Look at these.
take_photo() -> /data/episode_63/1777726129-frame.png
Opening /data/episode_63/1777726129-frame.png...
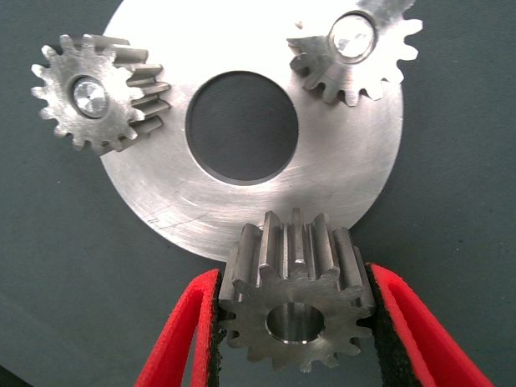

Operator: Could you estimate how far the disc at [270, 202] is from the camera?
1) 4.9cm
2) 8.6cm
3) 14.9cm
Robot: 3
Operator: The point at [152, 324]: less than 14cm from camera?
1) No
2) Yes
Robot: 1
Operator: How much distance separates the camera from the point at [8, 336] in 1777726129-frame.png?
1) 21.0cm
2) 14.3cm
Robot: 1
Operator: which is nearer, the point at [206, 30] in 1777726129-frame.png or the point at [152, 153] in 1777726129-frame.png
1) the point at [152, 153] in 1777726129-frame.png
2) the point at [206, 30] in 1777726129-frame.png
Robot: 2
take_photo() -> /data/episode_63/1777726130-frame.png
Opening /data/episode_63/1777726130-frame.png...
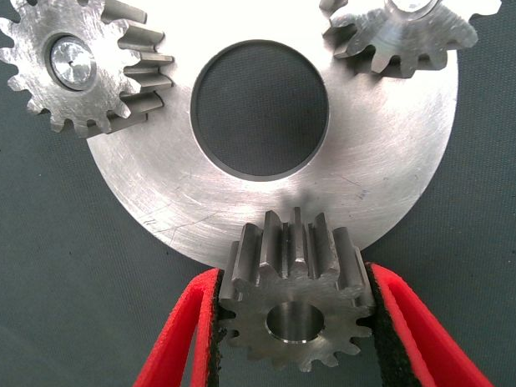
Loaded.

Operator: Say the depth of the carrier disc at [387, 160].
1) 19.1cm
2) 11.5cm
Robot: 2
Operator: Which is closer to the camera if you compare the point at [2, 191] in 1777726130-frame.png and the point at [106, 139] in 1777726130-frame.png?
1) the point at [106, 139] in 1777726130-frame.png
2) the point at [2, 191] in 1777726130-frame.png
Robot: 1
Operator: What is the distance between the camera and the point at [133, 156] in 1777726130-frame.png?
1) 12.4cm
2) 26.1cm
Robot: 1
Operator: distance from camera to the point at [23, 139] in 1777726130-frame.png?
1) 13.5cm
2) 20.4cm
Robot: 1
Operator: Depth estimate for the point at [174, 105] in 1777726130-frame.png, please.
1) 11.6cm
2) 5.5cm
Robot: 1
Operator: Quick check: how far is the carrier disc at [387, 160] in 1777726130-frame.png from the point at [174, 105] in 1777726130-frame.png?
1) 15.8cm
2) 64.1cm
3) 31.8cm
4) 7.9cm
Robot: 4
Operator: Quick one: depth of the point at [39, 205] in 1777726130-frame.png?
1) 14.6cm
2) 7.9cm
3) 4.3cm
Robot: 1
